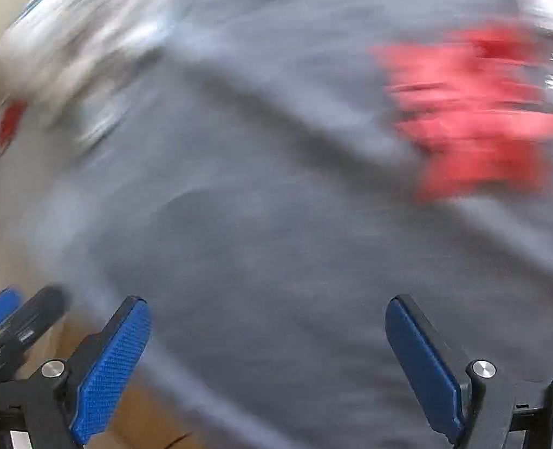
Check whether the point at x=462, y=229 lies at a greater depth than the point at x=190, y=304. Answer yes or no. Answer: no
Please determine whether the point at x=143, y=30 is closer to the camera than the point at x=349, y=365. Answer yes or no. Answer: no
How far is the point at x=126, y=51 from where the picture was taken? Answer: 27.8 cm
